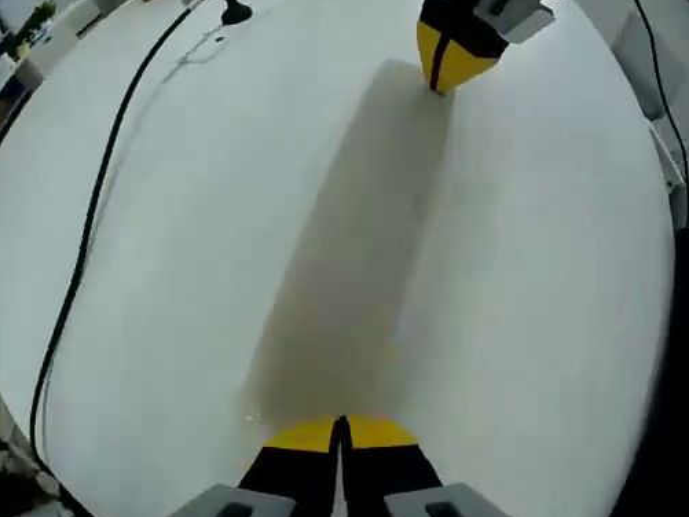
which is deeper the surface at column 413, row 404 or the surface at column 548, row 255

The surface at column 548, row 255, I'd say.

So how far away from us is the round white table located at column 568, row 296 in this picture in centimeters?

About 15.5cm.

what depth is the long white cutlery case located at column 362, row 241 at
(Unit: centimeters)

16.3cm.

What's the distance to the surface at column 124, row 157 from the camera position in centimeters?

18.7cm from the camera.

